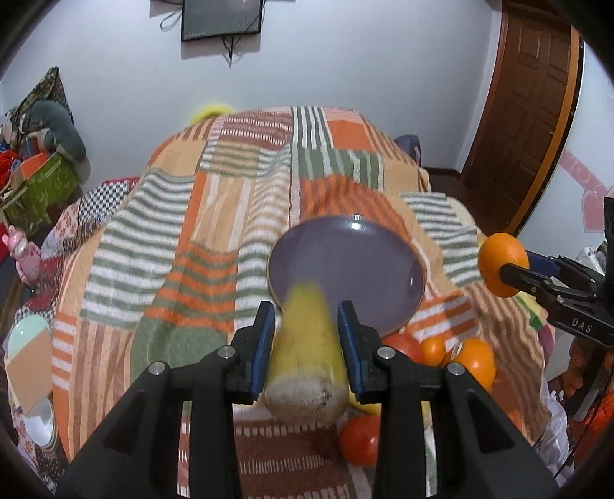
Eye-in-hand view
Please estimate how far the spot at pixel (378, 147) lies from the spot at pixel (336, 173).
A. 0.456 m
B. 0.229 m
B

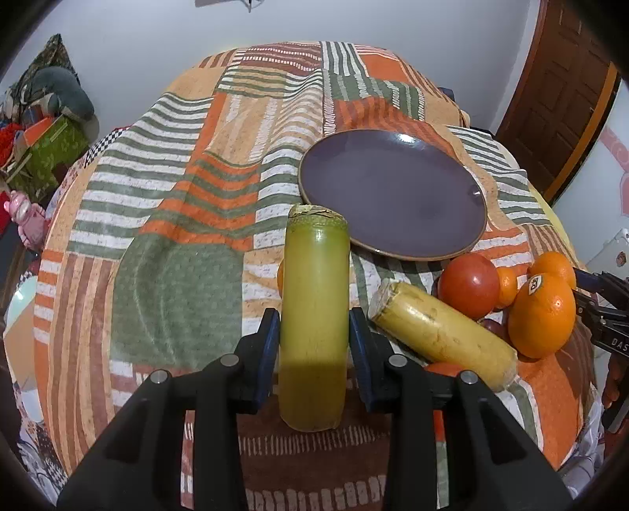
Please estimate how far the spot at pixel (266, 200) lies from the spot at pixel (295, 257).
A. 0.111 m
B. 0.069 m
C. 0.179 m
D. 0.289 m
A

